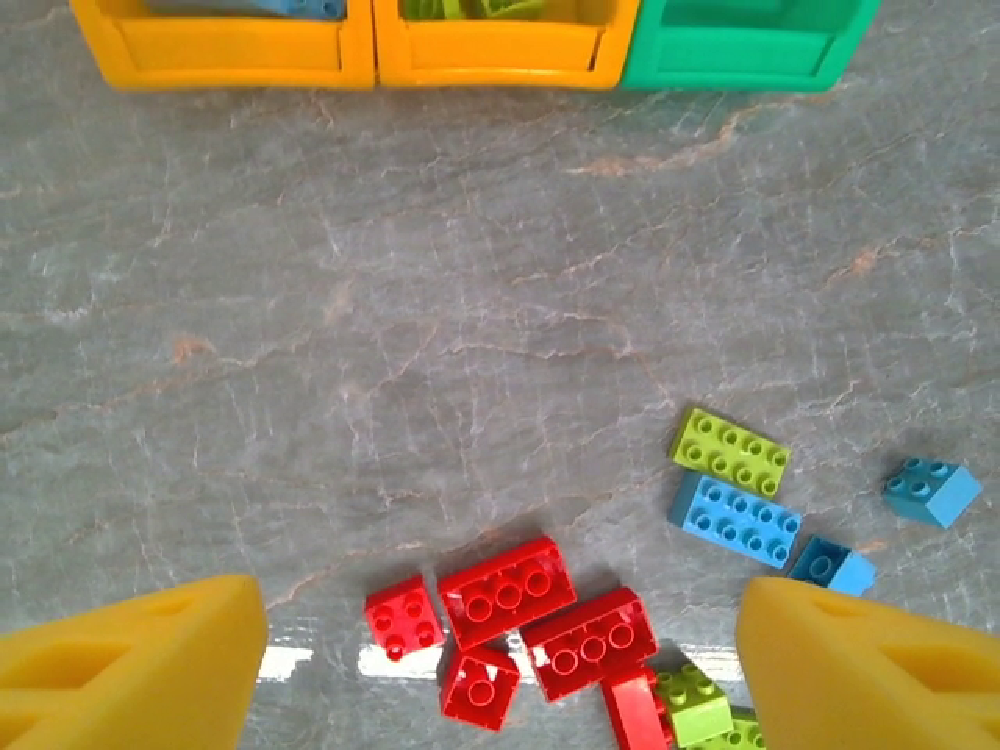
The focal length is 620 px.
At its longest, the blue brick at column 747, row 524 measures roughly 0.067m.
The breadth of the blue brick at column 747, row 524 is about 0.030m.
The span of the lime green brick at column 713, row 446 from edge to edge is 0.029m.
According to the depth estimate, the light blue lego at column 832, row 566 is 0.333m from the camera.
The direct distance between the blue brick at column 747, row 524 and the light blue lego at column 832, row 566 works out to 0.053m.
